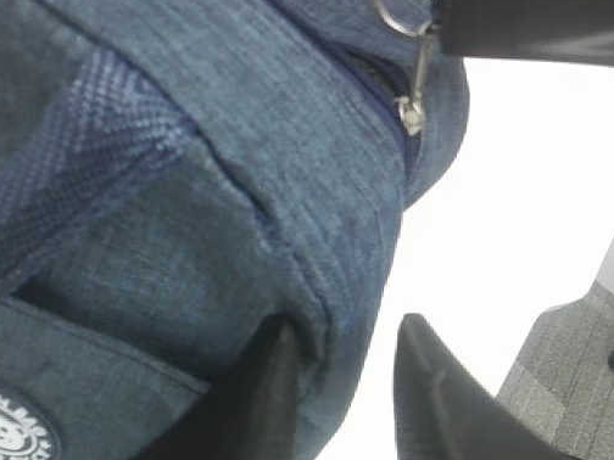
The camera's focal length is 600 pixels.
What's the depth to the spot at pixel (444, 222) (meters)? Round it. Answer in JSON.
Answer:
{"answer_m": 0.40}
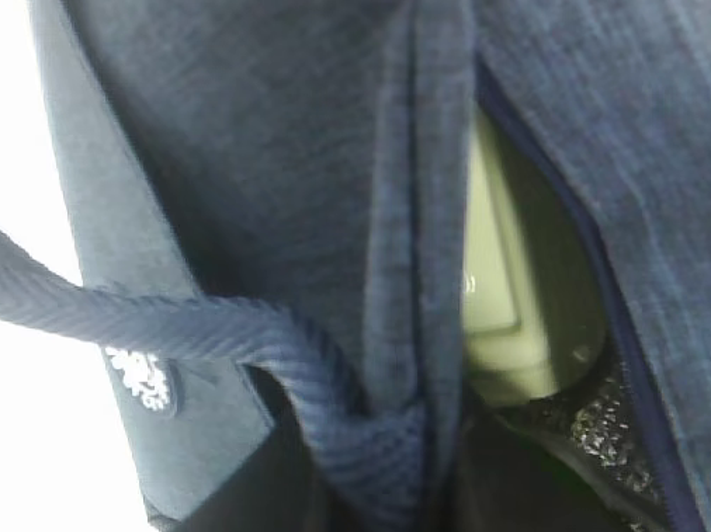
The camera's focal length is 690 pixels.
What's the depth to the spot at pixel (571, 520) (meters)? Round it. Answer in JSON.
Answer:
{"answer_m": 0.07}
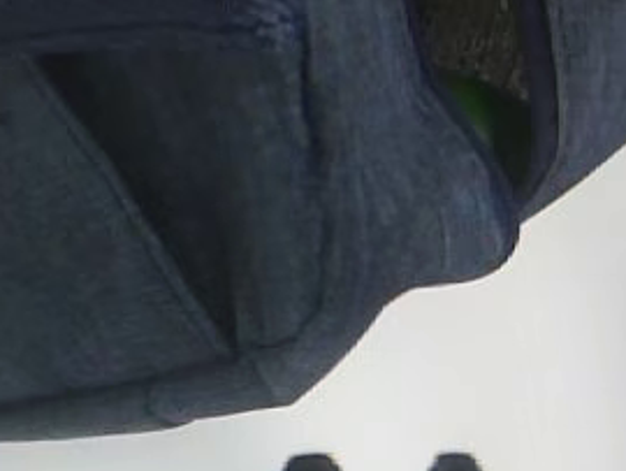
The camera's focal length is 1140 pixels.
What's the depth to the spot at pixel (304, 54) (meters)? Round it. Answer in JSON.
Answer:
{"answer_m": 0.16}
